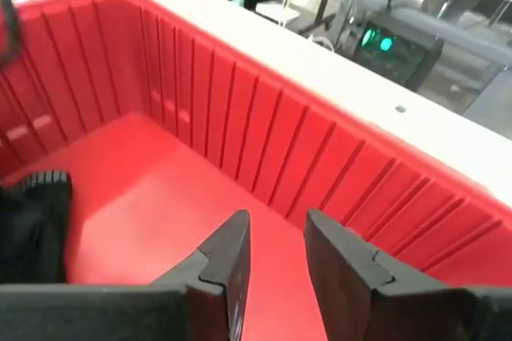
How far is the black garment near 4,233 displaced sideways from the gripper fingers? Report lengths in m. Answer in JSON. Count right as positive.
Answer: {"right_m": -0.264}
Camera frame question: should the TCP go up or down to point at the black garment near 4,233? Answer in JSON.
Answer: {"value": "down"}
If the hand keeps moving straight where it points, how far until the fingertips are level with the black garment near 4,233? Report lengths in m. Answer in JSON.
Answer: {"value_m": 0.178}
